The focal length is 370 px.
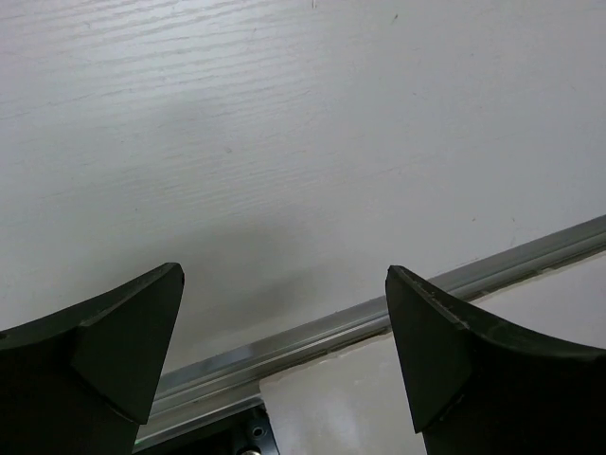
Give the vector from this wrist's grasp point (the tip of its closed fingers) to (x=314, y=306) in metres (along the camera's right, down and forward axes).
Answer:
(0.019, 0.039, 0.123)

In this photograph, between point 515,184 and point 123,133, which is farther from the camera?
point 515,184

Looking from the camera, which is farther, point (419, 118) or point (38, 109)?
point (419, 118)

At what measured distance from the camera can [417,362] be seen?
11.1 cm

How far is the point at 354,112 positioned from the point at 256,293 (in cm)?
13.7

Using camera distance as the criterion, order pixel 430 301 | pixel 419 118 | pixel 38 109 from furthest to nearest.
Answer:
pixel 419 118
pixel 38 109
pixel 430 301

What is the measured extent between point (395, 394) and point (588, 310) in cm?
20.7

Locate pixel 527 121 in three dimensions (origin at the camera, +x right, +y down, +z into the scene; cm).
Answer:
(17.6, -8.3, 27.9)

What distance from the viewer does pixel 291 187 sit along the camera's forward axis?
24.2cm

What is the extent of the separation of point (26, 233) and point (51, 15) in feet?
0.376

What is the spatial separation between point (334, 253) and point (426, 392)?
0.536 feet

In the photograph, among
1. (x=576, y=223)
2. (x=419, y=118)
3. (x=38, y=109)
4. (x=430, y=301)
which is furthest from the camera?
(x=576, y=223)

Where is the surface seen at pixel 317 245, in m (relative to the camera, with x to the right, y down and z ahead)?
(0.015, 0.010, 0.259)

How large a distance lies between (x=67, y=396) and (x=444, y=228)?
0.266 m

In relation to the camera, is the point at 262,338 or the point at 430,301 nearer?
the point at 430,301

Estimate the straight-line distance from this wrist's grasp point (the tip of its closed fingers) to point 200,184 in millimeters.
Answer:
103

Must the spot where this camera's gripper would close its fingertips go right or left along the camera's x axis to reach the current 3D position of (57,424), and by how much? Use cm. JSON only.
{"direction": "left", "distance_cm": 4.3}

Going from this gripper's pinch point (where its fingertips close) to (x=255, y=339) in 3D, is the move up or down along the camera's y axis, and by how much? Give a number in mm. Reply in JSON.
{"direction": "down", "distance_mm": 61}

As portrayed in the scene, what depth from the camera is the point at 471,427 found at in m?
0.078

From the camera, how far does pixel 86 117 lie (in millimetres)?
199

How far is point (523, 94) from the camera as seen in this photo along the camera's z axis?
27.1cm

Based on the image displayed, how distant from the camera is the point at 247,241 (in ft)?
0.800

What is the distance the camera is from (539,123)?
28.2 centimetres

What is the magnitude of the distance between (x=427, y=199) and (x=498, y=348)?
0.220 metres

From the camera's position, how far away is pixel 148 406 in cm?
11.9

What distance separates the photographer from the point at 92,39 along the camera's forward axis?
19.0 centimetres

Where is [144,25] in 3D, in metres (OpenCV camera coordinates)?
(-0.080, -0.109, 0.195)
